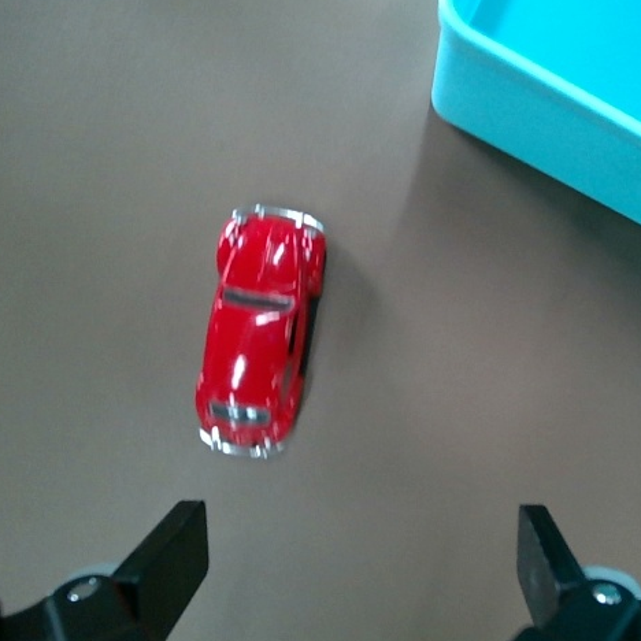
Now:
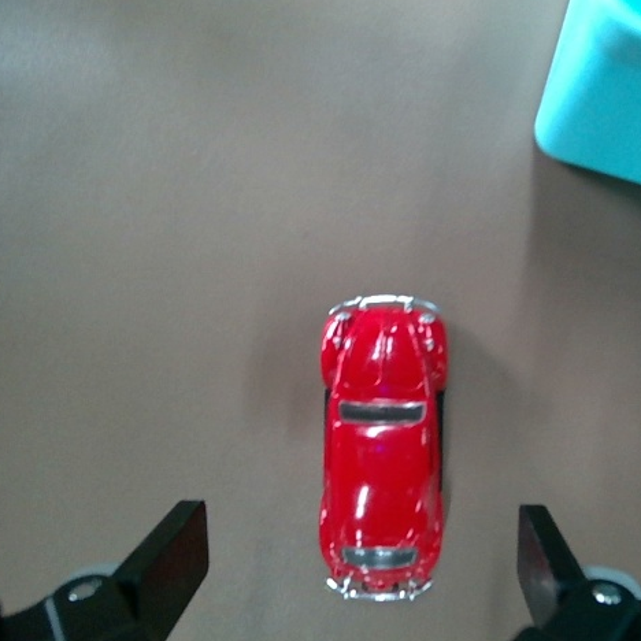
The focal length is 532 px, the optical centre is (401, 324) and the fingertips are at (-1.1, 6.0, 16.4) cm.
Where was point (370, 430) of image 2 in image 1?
[245, 315]
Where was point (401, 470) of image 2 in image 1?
[264, 349]
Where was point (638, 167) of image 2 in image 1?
[510, 144]
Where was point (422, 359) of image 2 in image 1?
[300, 266]
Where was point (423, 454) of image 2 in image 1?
[285, 339]
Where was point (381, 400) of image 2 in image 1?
[259, 293]
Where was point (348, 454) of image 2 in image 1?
[224, 331]
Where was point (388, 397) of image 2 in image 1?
[265, 291]
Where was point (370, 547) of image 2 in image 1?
[233, 406]
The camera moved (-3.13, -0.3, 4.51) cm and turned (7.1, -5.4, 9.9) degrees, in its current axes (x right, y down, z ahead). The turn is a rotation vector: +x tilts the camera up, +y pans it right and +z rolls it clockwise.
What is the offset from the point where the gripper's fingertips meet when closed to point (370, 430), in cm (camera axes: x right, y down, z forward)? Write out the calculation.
Same point in image 1: (245, 315)
Lens distortion: small
Without the rotation = (245, 315) rotated by (-7.1, 5.4, -9.9) degrees = (303, 403)
Disparity in x = 303 - 370 = -67 px
Pixels from centre = 303 - 401 = -98 px
Depth = (focal length × move right - pixels from centre × move ahead) / disparity = (532 × (-3.13) - (-98) × 4.51) / (-67) = (-1665.16 - (-441.98)) / (-67) = -1223.18 / (-67) = 18.3 cm
Right of the camera = (x - centre x) × depth / focal length = (370 - 401) × 18.3 / 532 = -1.1 cm
Down from the camera = (y - centre y) × depth / focal length = (430 - 324) × 18.3 / 532 = 3.6 cm
Offset = (right, down, depth) - fingertips = (-1.1, 3.6, 18.3) - (-1.1, 6.0, 16.4) = (0.0, -2.4, 1.9) cm
If I closed now, would that point be between the fingertips? no
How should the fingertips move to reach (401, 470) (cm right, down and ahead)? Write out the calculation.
Same point in image 1: (264, 349)
Lens distortion: small
Without the rotation = (264, 349) rotated by (-7.1, 5.4, -9.9) degrees = (326, 433)
Disparity in x = 326 - 401 = -75 px
Pixels from centre = 326 - 401 = -75 px
Depth = (focal length × move right - pixels from centre × move ahead) / disparity = (532 × (-3.13) - (-75) × 4.51) / (-75) = (-1665.16 - (-338.25)) / (-75) = -1326.91 / (-75) = 17.7 cm
Right of the camera = (x - centre x) × depth / focal length = (401 - 401) × 17.7 / 532 = 0.0 cm
Down from the camera = (y - centre y) × depth / focal length = (470 - 324) × 17.7 / 532 = 4.9 cm
Offset = (right, down, depth) - fingertips = (0.0, 4.9, 17.7) - (-1.1, 6.0, 16.4) = (1.1, -1.1, 1.3) cm
If I closed now, would that point be between the fingertips? maybe
